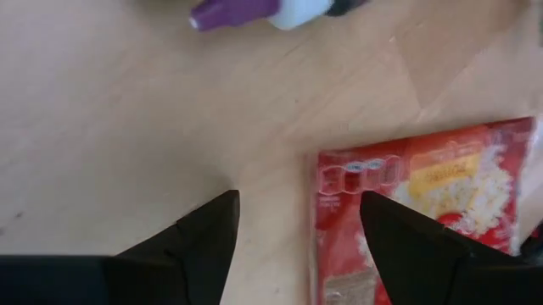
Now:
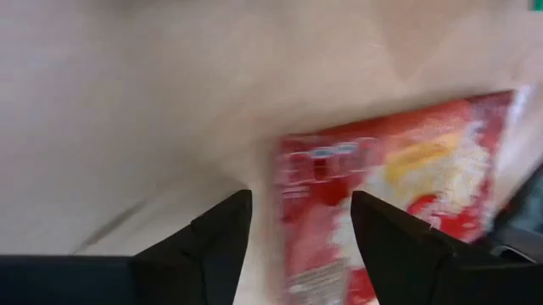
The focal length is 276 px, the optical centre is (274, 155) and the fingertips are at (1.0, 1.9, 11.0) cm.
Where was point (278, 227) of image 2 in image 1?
[314, 234]
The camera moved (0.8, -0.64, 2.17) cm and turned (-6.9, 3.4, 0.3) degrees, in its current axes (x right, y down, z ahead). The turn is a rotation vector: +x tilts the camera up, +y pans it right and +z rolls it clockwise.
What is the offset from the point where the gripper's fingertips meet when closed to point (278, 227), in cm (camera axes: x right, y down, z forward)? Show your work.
Match in image 1: (314, 234)
Lens distortion: small
With the camera's turn undone = (314, 234) rotated by (6.9, -3.4, -0.3) degrees = (297, 199)
Shift in y = 199 - 227 = -28 px
Pixels from centre = 199 - 155 = 44 px
Depth = (focal length · move down - pixels from centre · move ahead) / shift = (276 · (-0.64) - 44 · 2.17) / (-28) = (-176.64 - 95.48) / (-28) = -272.12 / (-28) = 9.7 cm
Right of the camera = (x - centre x) · depth / focal length = (278 - 274) · 9.7 / 276 = 0.1 cm
Down from the camera = (y - centre y) · depth / focal length = (227 - 155) · 9.7 / 276 = 2.5 cm
From the fingertips = (right, down, depth) - fingertips = (0.1, 2.5, 9.7) - (1.0, 1.9, 11.0) = (-0.9, 0.6, -1.3) cm
Between the fingers? yes
